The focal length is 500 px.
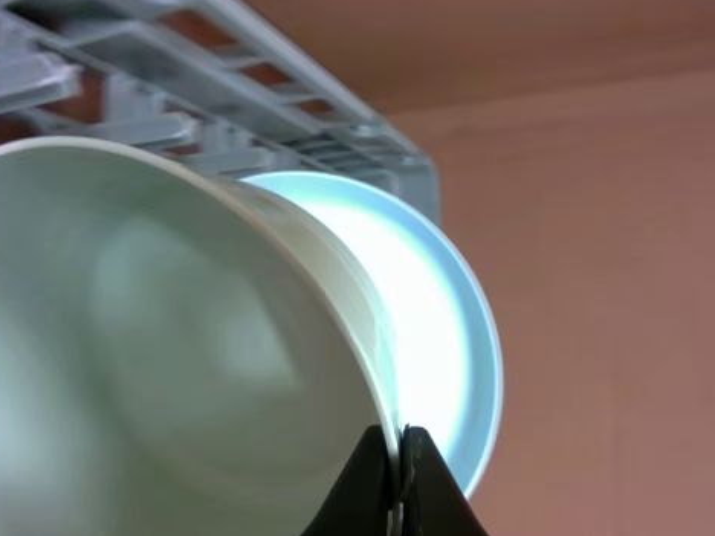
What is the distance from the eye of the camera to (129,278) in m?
0.14

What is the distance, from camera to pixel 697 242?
38.8 centimetres

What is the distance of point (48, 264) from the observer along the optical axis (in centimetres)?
12.8

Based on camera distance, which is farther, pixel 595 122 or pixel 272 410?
pixel 595 122

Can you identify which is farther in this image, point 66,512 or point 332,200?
point 332,200

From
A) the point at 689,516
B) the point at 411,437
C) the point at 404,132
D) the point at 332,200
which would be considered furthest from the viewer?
the point at 404,132

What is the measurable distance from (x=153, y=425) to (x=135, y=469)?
1.2cm

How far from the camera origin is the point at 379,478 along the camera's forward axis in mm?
70

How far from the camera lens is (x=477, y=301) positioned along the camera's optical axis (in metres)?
0.22

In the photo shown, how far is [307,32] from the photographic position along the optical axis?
0.36m

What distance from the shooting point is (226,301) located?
142 mm

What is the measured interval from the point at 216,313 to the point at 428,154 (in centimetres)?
38.8

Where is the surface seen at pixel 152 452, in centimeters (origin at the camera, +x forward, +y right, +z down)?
(14.8, -5.9, 5.4)

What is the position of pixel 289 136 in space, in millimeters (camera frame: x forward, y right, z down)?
(359, -48, -94)

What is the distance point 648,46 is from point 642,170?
100 millimetres

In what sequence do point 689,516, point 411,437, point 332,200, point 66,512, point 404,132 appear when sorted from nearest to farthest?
point 411,437 → point 66,512 → point 332,200 → point 689,516 → point 404,132

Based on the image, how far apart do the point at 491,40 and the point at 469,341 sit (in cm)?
25.4

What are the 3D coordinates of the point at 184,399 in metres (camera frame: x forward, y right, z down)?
(0.150, -0.051, 0.039)

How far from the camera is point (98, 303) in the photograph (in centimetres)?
14.1

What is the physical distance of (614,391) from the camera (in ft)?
1.36

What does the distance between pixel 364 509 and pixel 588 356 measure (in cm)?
41.9

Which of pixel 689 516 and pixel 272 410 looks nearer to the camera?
pixel 272 410

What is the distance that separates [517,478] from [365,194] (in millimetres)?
350
